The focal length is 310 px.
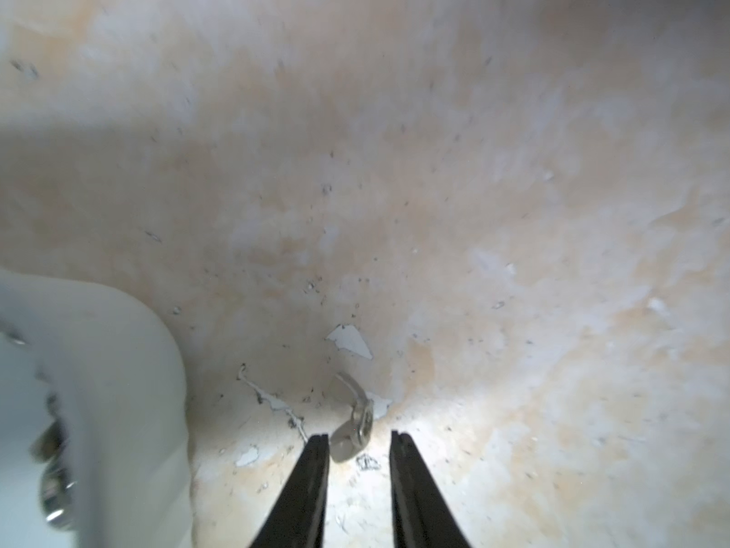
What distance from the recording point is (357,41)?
0.452 feet

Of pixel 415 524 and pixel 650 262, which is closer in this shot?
pixel 415 524

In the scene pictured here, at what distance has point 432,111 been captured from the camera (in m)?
0.138

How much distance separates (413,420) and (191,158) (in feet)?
0.473

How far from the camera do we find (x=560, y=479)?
136mm

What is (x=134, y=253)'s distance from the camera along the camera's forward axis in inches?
5.18

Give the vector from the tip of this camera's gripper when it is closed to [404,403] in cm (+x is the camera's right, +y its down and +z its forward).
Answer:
(1.7, 0.3, 3.9)

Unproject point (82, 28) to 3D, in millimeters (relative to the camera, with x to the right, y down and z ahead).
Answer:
(-122, -99, 133)

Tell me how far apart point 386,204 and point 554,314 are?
3.52 inches

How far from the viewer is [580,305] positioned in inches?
5.45

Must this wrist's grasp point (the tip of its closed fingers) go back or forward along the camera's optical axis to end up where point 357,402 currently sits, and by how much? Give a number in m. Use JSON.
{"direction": "forward", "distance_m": 0.036}

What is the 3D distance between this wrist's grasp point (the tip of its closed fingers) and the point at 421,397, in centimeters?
4.6

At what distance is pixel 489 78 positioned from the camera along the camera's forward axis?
0.458 feet

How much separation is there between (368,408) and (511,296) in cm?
7.8

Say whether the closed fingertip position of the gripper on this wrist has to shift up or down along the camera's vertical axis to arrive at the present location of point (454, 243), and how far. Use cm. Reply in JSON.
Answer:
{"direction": "up", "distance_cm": 6.4}

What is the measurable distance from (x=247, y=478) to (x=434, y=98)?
17.6cm

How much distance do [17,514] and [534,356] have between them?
227 mm

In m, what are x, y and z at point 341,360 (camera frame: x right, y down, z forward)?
(-0.010, 0.035, 0.134)

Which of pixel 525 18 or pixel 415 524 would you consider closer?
pixel 415 524

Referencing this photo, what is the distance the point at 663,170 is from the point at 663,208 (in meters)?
0.017

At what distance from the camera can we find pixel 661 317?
140mm

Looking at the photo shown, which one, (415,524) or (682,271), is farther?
(682,271)

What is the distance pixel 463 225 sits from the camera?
13.7 centimetres

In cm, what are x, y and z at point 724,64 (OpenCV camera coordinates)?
(17.2, -9.4, 14.5)

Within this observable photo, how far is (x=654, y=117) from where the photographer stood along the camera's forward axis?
0.142 meters
